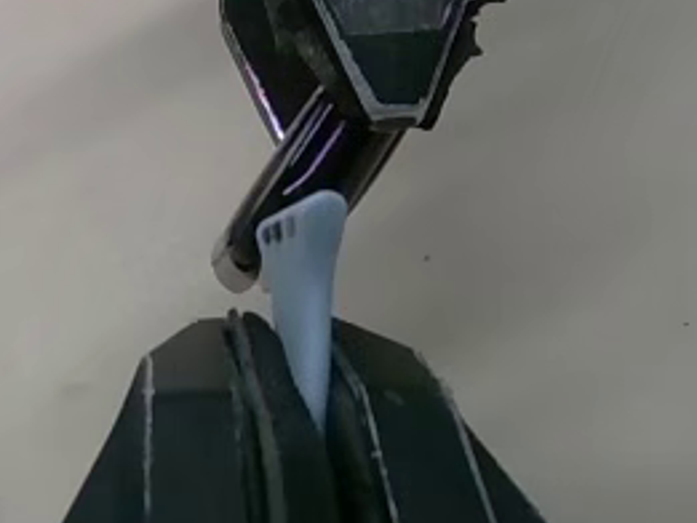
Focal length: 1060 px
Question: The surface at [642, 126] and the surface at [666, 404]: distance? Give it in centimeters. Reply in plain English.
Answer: The actual distance between the surface at [642, 126] and the surface at [666, 404] is close to 5.7 cm.

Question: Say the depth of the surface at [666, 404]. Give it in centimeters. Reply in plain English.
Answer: From the lens, the surface at [666, 404] is about 16.7 cm away.

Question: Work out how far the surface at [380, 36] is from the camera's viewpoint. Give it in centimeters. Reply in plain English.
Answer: The distance between the lens and the surface at [380, 36] is 9.7 cm.

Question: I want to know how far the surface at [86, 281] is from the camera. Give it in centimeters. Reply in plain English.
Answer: The surface at [86, 281] lies at roughly 24.4 cm from the camera.

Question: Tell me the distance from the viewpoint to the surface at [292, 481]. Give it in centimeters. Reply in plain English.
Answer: The surface at [292, 481] is at a depth of 6.8 cm.

